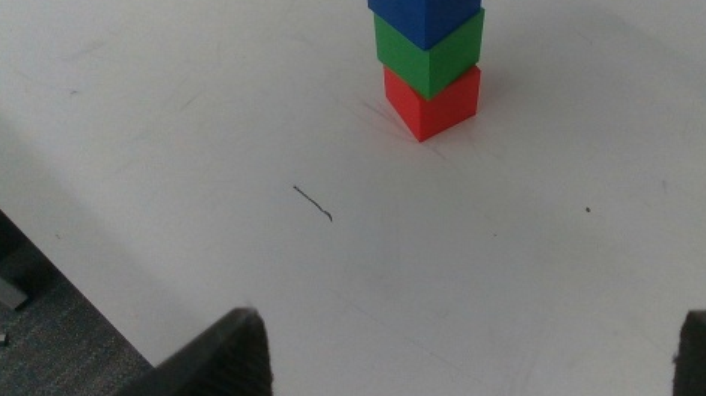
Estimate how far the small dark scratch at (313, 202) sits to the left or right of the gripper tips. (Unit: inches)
3.5 inches to the left
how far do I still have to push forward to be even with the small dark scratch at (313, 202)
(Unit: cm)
about 31.9 centimeters
